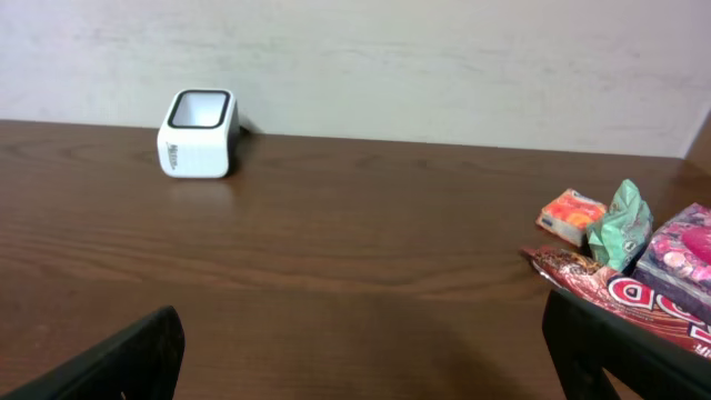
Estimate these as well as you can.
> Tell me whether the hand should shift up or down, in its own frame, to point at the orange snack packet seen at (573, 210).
Down.
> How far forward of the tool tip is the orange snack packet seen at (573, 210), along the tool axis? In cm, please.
28.8 cm.
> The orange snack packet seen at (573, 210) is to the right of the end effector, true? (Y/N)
Y.
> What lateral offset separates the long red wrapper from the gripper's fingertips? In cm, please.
21.4 cm to the right.
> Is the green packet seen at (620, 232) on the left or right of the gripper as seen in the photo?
Right.
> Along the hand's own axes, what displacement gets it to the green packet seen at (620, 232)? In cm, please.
25.4 cm to the right, 10.0 cm down, 22.6 cm forward.
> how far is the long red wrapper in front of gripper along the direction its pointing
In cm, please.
19.2 cm.
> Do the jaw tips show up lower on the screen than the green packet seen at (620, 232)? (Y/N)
Y.
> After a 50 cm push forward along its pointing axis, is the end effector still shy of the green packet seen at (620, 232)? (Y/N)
N.
